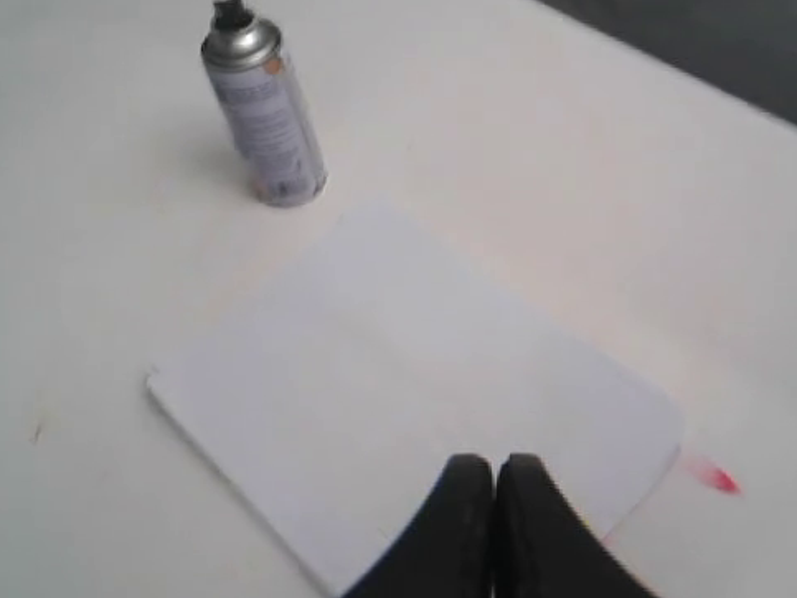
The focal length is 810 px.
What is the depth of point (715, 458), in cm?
51.8
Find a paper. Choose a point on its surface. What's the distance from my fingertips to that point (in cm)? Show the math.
Where the fingertips would meet: at (492, 556), depth ≈ 12.0 cm
Paper: at (403, 379), depth ≈ 56.7 cm
Forward = object depth − fingertip depth = 56.7 − 12.0 = 44.7 cm
Right of the fingertips ≈ -5.6 cm
Down from the fingertips ≈ 0.2 cm
Distance = √(forward² + right² + down²) = √(44.7² + (-5.6)² + 0.2²) = 45.0 cm
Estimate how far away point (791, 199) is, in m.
0.64
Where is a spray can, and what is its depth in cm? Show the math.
Pixel: (261, 111)
Edges: (223, 113), (299, 89)
Size in the image = √((299 − 223)² + (113 − 89)²) = 80 px
Real size ≈ 5.9 cm
Depth = focal length × real size / size in the image = 810 × 5.9 / 80 = 59.7 cm
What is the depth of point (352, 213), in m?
0.67
